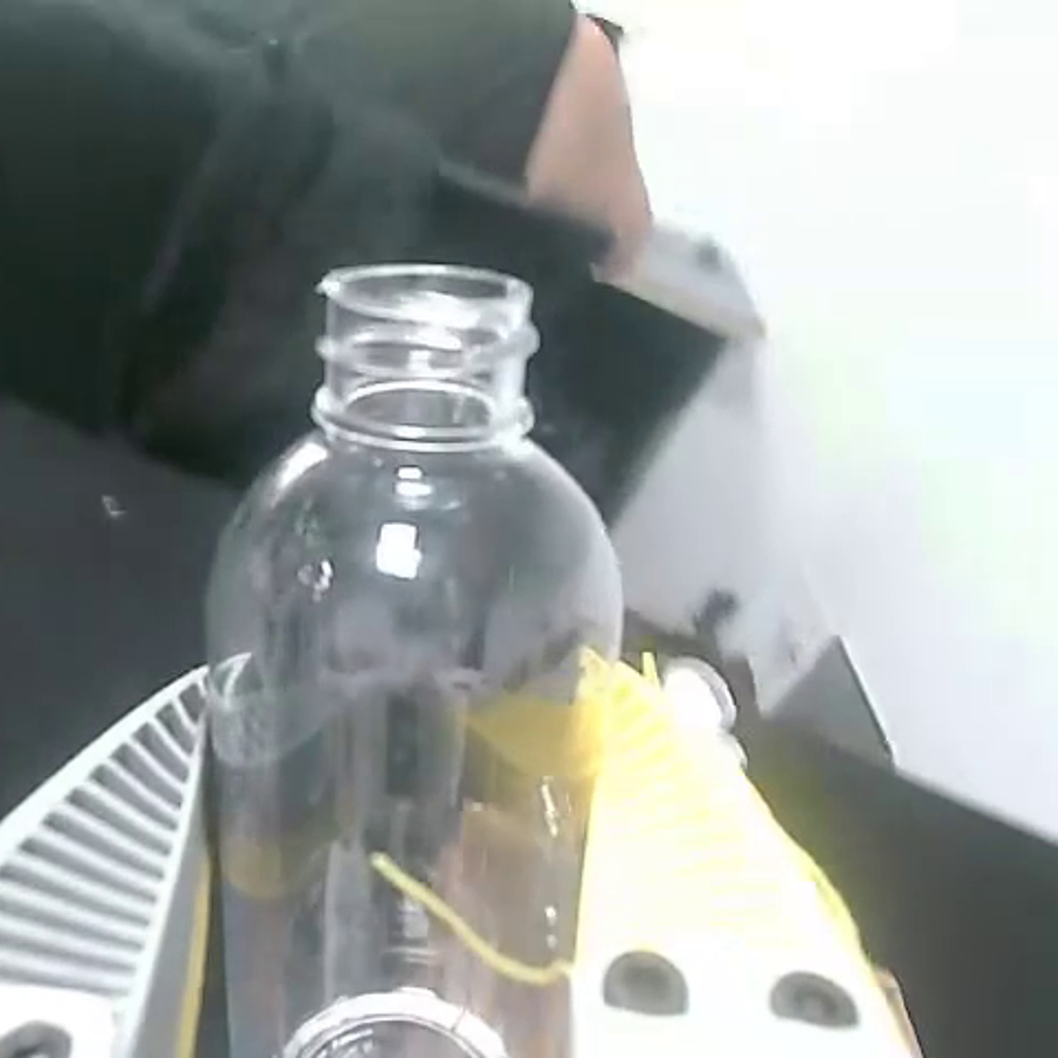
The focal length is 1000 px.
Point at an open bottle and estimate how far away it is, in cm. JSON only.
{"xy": [406, 552], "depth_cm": 9.2}
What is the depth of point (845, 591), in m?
1.533
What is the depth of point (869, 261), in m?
1.631
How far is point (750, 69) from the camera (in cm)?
177.1
